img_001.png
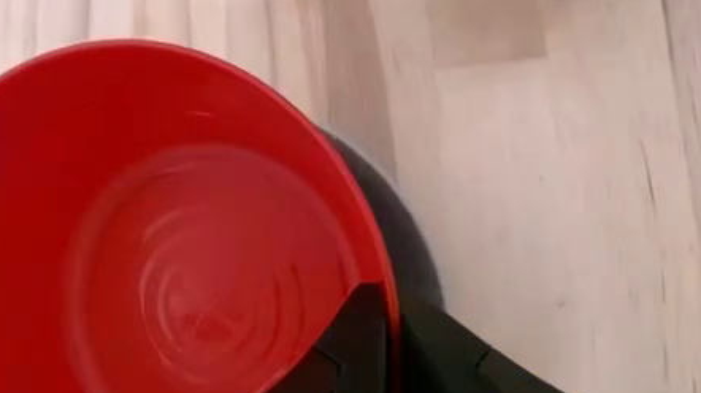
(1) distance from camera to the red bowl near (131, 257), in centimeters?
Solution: 15.3 cm.
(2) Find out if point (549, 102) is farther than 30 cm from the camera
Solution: Nope.
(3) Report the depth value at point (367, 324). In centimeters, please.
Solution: 8.3 cm.
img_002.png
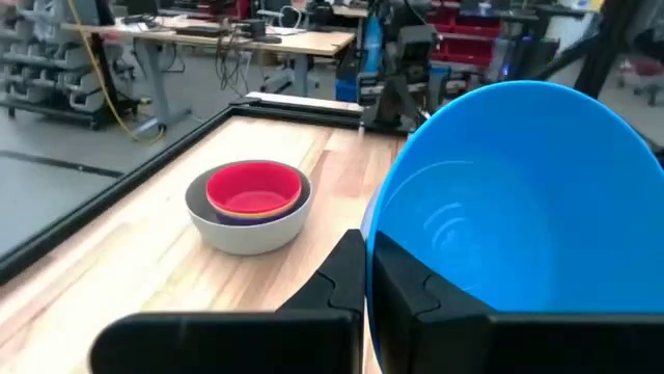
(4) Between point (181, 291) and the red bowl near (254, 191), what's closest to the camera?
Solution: Point (181, 291).
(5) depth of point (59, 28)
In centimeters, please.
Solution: 270.2 cm.
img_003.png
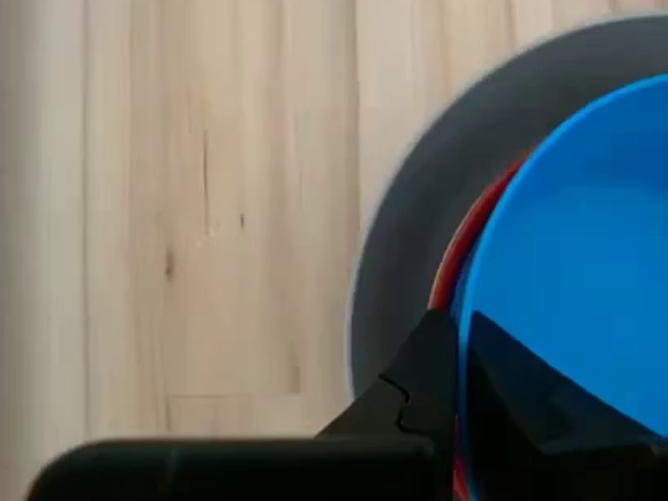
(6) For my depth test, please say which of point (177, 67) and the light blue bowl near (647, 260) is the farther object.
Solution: Point (177, 67).
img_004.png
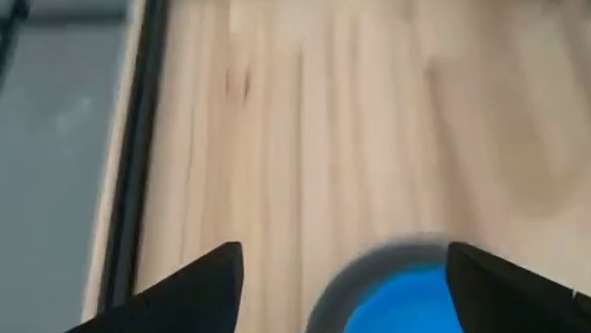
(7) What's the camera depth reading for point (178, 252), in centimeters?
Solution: 32.3 cm.
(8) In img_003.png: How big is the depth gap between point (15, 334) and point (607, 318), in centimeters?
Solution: 6.8 cm.
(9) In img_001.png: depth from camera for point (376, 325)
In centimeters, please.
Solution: 8.3 cm.
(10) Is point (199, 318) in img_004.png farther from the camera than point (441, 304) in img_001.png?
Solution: Nope.
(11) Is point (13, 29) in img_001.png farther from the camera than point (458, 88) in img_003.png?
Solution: Yep.
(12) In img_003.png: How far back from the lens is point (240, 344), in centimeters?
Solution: 18.5 cm.
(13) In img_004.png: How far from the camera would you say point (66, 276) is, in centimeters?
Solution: 117.8 cm.
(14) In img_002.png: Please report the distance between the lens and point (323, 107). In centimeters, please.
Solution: 87.2 cm.
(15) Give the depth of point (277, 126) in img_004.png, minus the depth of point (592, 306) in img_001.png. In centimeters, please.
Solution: 17.0 cm.
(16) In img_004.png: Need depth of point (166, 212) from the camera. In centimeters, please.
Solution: 33.9 cm.
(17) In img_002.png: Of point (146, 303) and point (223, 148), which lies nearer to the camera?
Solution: Point (146, 303).
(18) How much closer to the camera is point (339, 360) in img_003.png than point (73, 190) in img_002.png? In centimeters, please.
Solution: 204.1 cm.
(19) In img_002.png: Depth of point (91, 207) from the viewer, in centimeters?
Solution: 46.8 cm.
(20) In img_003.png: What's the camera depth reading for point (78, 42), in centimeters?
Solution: 20.4 cm.
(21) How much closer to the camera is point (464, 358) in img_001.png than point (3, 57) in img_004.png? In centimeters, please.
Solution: 148.9 cm.
